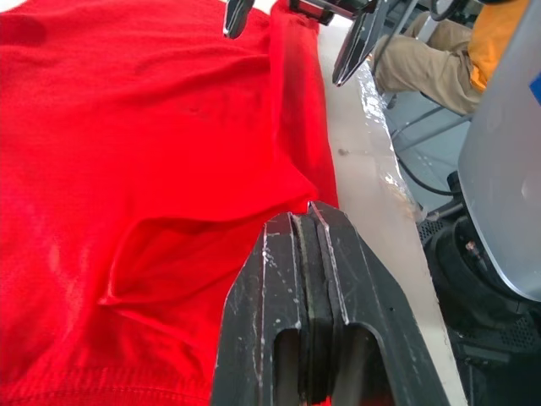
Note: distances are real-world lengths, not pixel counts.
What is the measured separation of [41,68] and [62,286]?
0.158 m

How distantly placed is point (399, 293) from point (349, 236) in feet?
0.050

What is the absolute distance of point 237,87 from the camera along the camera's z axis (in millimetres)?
247

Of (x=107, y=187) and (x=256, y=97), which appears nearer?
(x=107, y=187)

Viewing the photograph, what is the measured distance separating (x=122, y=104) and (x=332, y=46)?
0.233 metres

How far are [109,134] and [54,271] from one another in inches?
3.60

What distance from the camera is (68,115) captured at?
7.62 inches

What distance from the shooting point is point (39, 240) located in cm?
14.2

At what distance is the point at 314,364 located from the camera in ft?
0.196

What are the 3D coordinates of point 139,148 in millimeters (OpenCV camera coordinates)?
(-77, -32, 195)

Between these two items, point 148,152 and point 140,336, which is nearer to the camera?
point 140,336

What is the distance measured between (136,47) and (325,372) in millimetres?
264

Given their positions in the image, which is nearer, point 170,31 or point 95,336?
point 95,336

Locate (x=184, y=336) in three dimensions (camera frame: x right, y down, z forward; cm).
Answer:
(-3.5, 5.4, 13.3)

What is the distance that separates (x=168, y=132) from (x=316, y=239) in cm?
16.5

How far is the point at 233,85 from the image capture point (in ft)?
0.812

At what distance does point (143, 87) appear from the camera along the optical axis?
22.1cm

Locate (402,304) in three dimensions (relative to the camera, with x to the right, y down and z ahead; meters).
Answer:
(0.024, 0.019, 0.060)

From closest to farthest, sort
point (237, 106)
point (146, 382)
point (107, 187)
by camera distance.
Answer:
point (146, 382), point (107, 187), point (237, 106)

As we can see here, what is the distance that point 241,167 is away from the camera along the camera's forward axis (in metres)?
0.203

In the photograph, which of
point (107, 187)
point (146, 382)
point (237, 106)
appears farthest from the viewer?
point (237, 106)

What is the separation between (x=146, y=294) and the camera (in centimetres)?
13.8

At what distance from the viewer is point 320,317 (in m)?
0.058
